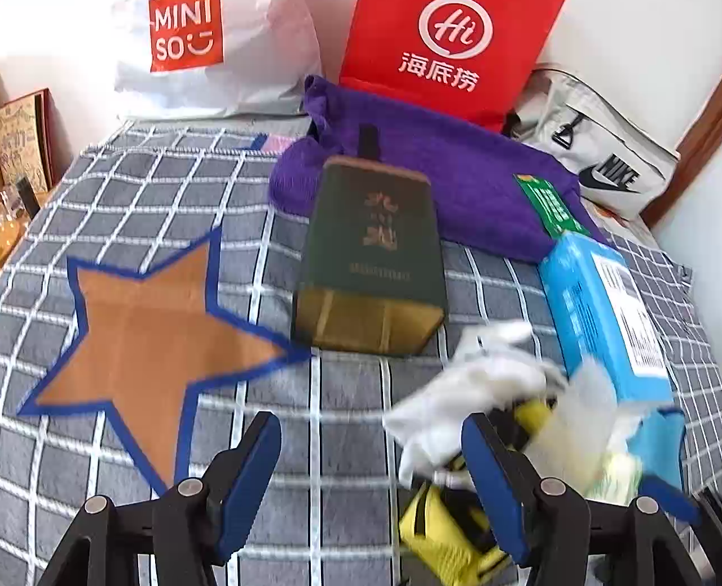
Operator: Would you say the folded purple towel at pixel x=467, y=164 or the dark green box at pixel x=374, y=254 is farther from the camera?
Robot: folded purple towel
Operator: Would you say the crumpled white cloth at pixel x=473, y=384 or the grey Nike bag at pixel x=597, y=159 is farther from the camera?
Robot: grey Nike bag
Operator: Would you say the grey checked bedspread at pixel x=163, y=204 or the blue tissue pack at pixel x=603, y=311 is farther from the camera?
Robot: grey checked bedspread
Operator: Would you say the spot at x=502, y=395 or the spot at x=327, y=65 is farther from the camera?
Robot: spot at x=327, y=65
